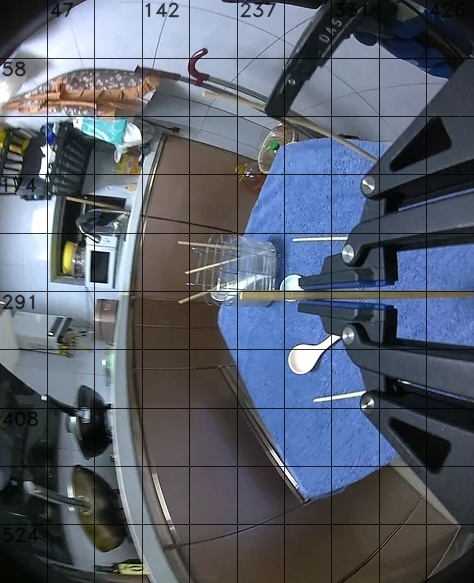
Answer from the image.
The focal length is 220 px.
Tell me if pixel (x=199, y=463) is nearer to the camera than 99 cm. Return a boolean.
true
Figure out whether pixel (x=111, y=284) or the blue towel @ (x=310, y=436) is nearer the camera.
the blue towel @ (x=310, y=436)
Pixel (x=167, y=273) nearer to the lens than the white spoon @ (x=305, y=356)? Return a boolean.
false
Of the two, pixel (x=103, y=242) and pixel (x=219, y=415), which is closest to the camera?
pixel (x=219, y=415)
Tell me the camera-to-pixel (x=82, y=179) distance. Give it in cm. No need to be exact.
roughly 112 cm
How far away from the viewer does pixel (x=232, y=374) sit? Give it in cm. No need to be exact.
roughly 78 cm
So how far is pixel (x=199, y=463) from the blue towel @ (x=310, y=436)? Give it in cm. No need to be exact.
roughly 28 cm
